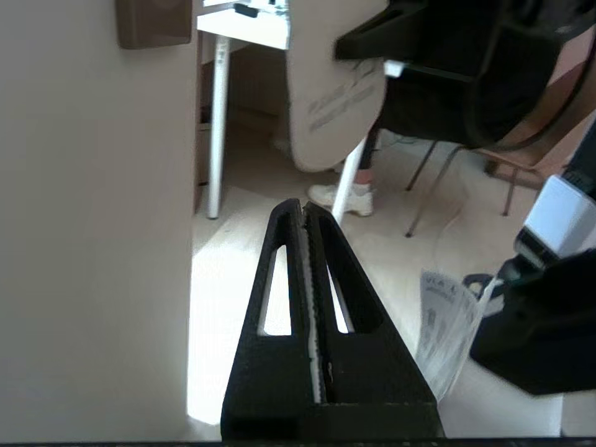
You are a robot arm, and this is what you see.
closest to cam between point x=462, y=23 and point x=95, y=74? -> point x=462, y=23
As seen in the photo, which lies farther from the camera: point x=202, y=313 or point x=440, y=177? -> point x=440, y=177
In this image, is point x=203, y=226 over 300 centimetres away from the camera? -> no
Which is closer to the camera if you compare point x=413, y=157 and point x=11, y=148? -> point x=11, y=148
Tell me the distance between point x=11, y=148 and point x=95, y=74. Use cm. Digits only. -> 10
